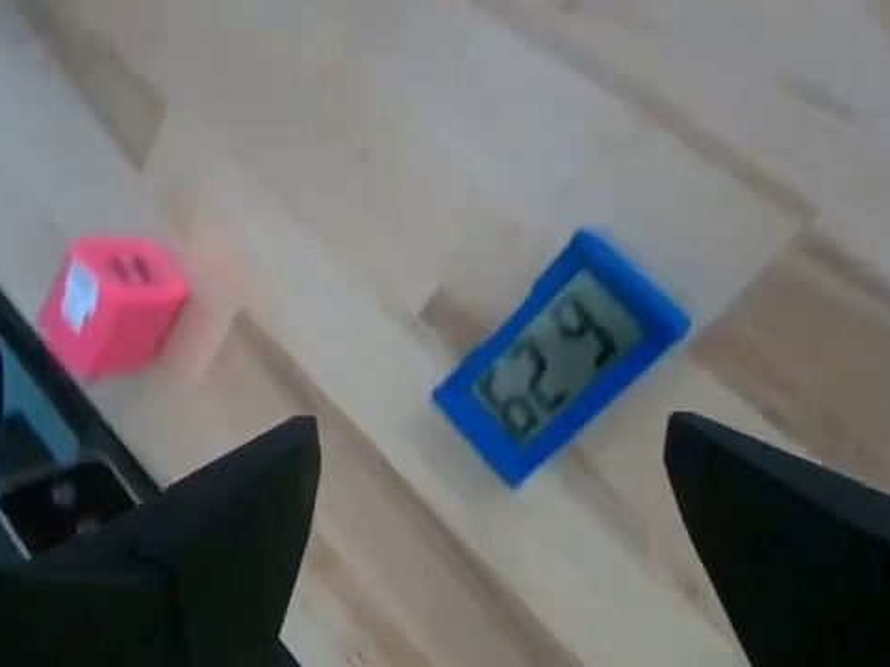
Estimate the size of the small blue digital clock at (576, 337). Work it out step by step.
True size ~ 6.2 cm
Edge pixels: (472, 442), (641, 273)
Apparent size = sqrt((641 - 472)**2 + (442 - 273)**2) = 239 px
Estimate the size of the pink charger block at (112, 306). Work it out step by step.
True size ~ 5.5 cm
Edge pixels: (80, 375), (144, 239)
Apparent size = sqrt((144 - 80)**2 + (375 - 239)**2) = 150 px
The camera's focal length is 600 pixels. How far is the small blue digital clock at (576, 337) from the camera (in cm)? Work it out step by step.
Distance from the camera = focal length * true size / apparent size = 600 * 6.2 / 239 = 15.6 cm
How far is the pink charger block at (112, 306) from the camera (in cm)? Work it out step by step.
Distance from the camera = focal length * true size / apparent size = 600 * 5.5 / 150 = 22.0 cm
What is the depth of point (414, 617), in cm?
20.3
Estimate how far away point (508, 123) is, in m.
0.163
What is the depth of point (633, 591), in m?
0.166
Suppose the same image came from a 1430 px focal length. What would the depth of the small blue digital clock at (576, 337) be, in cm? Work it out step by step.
Distance from the camera = focal length * true size / apparent size = 1430 * 6.2 / 239 = 37.1 cm
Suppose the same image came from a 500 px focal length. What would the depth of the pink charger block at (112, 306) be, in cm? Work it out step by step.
Distance from the camera = focal length * true size / apparent size = 500 * 5.5 / 150 = 18.3 cm
